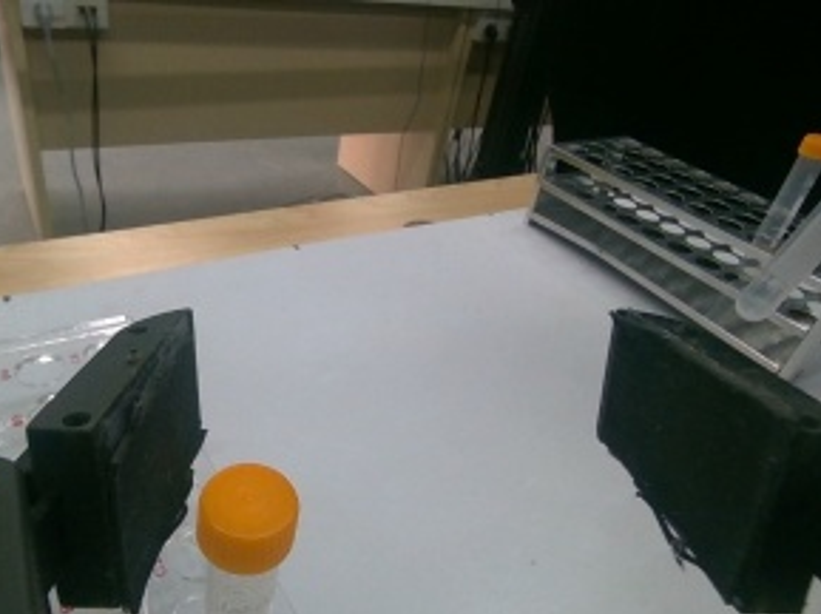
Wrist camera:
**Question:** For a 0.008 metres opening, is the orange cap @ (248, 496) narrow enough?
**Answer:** no

